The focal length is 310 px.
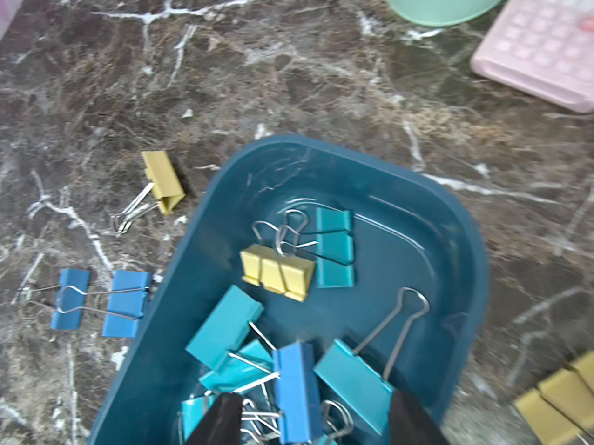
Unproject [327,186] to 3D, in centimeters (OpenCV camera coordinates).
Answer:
(2.2, -2.4, 22.4)

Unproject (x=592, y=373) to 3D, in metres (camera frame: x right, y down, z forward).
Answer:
(0.158, 0.075, 0.158)

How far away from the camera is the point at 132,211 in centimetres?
30.5

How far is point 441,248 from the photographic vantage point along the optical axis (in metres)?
0.19

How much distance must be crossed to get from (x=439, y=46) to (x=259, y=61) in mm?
158

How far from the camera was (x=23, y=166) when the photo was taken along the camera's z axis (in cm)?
37.5

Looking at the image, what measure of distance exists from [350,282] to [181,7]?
1.107ft

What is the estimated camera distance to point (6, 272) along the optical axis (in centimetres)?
34.0

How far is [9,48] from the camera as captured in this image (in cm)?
45.0

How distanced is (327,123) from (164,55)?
0.21 metres

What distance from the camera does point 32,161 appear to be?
1.221 ft

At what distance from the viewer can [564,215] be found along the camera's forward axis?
0.622ft

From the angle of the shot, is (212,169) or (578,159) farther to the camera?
(212,169)

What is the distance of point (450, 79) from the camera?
0.24 metres

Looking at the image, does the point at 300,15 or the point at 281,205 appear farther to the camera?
the point at 300,15

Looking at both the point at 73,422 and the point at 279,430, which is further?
the point at 73,422

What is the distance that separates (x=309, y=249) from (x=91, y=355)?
214mm

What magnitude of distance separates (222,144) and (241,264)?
4.31 inches

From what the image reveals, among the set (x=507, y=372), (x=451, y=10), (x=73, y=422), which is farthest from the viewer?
(x=73, y=422)

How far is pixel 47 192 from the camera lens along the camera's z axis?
1.151 ft

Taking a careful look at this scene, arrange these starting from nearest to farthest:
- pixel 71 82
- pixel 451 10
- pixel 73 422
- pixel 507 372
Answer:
pixel 507 372 < pixel 451 10 < pixel 73 422 < pixel 71 82

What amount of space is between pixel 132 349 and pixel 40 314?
193 millimetres

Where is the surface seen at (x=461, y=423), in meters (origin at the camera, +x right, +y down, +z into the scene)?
(0.099, 0.113, 0.181)
